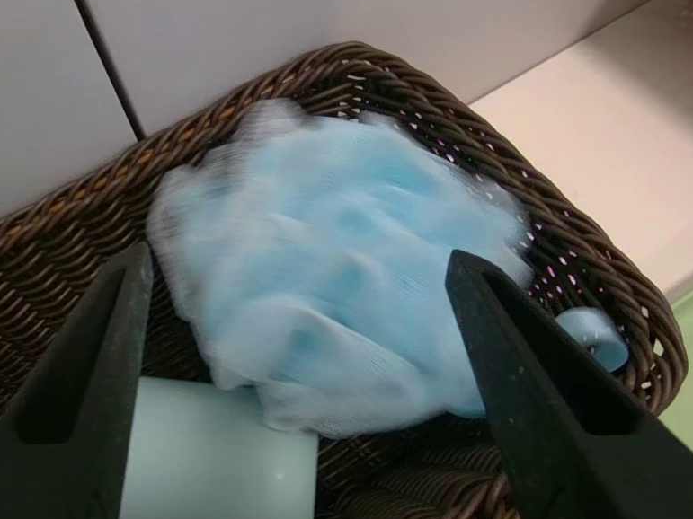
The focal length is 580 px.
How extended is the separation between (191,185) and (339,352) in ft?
0.318

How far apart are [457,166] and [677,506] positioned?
0.193 metres

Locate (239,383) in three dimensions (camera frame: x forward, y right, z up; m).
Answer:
(0.222, -0.042, -0.049)

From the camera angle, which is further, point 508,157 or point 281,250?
point 508,157

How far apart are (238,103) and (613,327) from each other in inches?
6.86

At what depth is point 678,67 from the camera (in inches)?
16.25

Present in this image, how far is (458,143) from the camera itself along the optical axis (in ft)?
0.846

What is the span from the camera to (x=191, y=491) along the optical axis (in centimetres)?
20.2

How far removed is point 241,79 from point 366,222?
95 mm

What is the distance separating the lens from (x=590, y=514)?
3.13 inches

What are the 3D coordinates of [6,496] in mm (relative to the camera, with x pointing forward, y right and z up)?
(62, -40, -28)

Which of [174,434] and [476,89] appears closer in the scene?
[174,434]

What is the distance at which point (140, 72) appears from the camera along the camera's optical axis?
22.6 cm

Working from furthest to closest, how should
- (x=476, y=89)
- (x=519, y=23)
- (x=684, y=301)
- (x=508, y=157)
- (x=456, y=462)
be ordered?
(x=476, y=89) > (x=519, y=23) > (x=684, y=301) > (x=508, y=157) > (x=456, y=462)

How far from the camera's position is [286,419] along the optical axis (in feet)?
0.707

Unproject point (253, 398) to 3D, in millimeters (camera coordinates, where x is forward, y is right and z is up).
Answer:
(228, -38, -56)

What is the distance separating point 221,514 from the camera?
20.4 centimetres

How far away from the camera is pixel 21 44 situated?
0.614ft

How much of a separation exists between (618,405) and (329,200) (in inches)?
5.95

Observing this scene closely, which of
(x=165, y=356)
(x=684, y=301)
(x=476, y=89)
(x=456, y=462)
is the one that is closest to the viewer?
(x=456, y=462)

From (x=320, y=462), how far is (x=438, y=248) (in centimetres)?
12.5

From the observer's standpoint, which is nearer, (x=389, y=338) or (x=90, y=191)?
(x=389, y=338)

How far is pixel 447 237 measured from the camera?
0.234 metres
